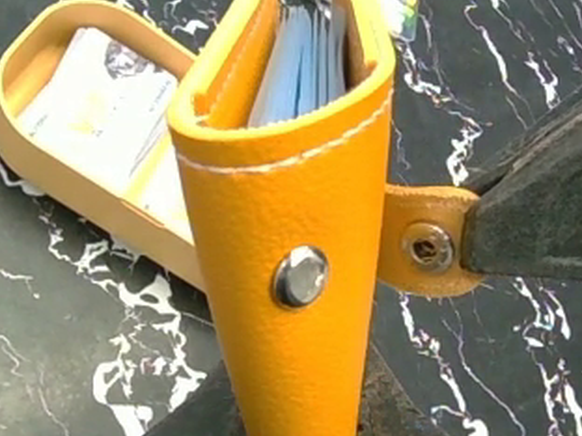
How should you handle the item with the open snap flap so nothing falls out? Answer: Keep its open end facing up and hold it gently by the sides.
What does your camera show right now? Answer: An orange-yellow leather-look card holder with its snap flap open and clear bluish sleeves inside, in front of a rounded tray holding white packets on a black surface with white veins.
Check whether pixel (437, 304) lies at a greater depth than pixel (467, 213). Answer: Yep.
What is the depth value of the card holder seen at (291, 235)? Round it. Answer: 8 cm.
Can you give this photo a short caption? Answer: Open card holder above a marbled surface
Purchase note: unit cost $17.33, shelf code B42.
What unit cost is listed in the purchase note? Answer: The listed unit cost is $17.33.
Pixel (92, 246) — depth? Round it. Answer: 41 cm.
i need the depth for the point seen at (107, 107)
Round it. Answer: 42 cm.
